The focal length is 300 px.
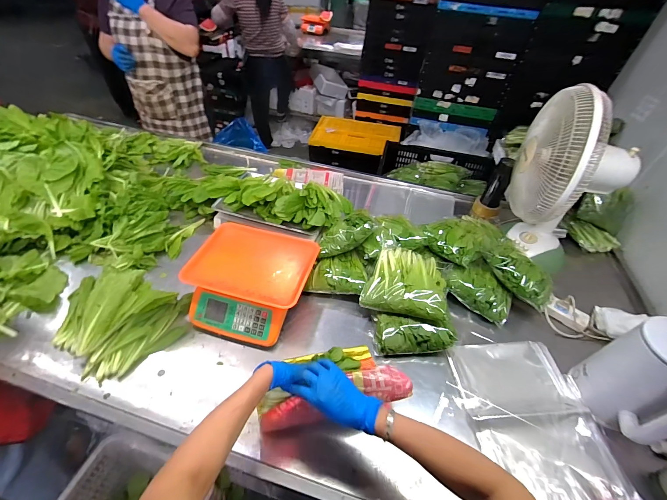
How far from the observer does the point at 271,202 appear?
90.6cm

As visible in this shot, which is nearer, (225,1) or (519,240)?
(519,240)

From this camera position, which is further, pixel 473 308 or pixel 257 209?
pixel 257 209

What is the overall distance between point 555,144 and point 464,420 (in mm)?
665

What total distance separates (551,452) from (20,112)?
1.881 metres

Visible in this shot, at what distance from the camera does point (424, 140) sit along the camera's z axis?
4.850 ft

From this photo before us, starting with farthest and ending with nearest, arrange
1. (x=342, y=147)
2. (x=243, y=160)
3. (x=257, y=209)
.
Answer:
(x=342, y=147)
(x=243, y=160)
(x=257, y=209)

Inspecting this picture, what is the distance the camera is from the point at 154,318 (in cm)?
72.2

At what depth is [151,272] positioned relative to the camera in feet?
2.806

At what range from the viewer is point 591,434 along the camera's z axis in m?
0.592

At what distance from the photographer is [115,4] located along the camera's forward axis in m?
1.301

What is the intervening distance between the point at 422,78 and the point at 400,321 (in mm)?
1281

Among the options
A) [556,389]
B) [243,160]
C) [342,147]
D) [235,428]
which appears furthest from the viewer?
[342,147]

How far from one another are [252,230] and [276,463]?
21.96 inches

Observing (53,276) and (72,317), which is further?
(53,276)

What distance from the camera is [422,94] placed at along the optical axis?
1472 millimetres

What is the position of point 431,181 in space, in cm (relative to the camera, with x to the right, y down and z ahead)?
(41.6, -29.0, 128.2)

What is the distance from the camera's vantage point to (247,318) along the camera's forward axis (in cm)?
71.3

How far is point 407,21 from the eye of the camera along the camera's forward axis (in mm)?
1686

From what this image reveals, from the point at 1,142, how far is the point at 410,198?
1350mm

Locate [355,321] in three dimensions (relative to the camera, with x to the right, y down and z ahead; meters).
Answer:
(0.058, 0.188, 0.791)

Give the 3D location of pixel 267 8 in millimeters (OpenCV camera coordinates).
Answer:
(-472, -1728, 2161)

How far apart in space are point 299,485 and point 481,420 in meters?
0.375
